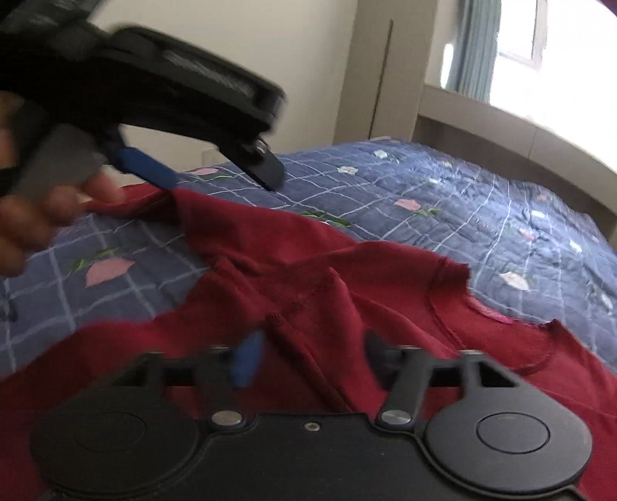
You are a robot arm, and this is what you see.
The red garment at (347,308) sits 20.1 centimeters from the camera.
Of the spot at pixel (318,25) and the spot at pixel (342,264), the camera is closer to the spot at pixel (342,264).
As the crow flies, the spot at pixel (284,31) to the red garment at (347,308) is 155.6 centimeters.
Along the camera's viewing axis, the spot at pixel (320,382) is 15.8 centimeters out.
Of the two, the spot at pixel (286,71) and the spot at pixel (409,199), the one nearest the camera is the spot at pixel (409,199).
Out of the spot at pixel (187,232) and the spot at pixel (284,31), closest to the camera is the spot at pixel (187,232).
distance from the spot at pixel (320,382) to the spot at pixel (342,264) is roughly 12.1 centimeters
